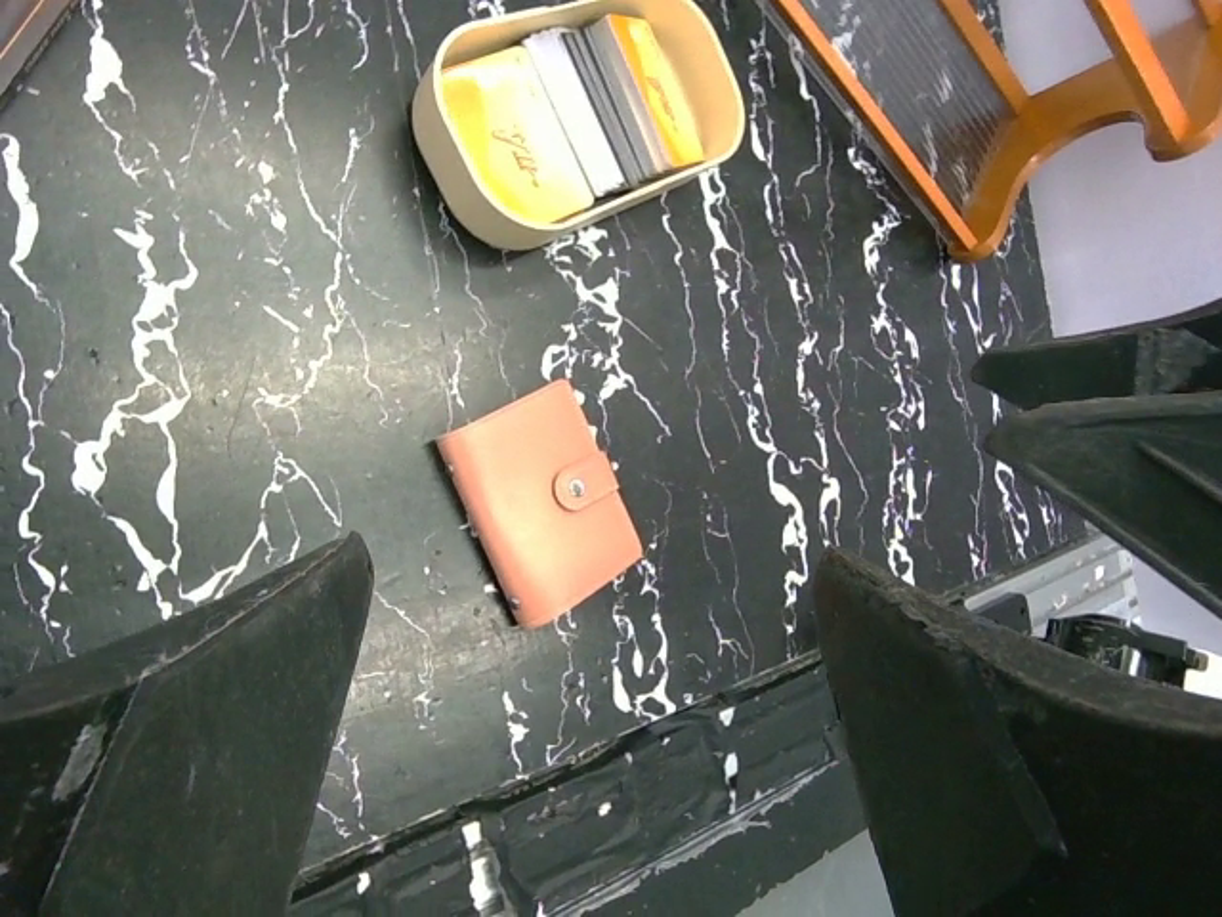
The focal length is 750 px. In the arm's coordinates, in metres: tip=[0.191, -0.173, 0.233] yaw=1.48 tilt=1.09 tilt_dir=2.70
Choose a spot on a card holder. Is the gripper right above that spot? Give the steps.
Card holder: pixel (531, 476)
Where the gripper would land: (324, 549)
Error right in the image ≈ 0.092 m
Error up in the image ≈ 0.036 m
Image right, in the arm's axes = (cos(yaw), sin(yaw)) = (cos(1.48), sin(1.48)) = (0.091, 0.996)
Image up, in the arm's axes = (-sin(yaw), cos(yaw)) = (-0.996, 0.091)
Move = error right × image right + error up × image up = 0.092 × (0.091, 0.996) + 0.036 × (-0.996, 0.091) = (-0.027, 0.095) m
Target = tip + move = (0.191, -0.173) + (-0.027, 0.095) = (0.164, -0.078) m
Length of the move = √((-0.027)² + 0.095²) = 0.099 m
Lined up (within 0.02 m)? 0.099 ≥ 0.02, so no
